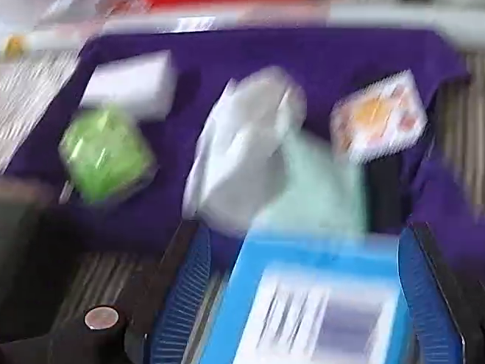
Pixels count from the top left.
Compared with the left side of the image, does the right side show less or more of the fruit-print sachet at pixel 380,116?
more
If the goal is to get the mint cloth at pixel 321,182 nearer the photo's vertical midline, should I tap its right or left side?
right
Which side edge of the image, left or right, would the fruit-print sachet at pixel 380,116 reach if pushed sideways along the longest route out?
left
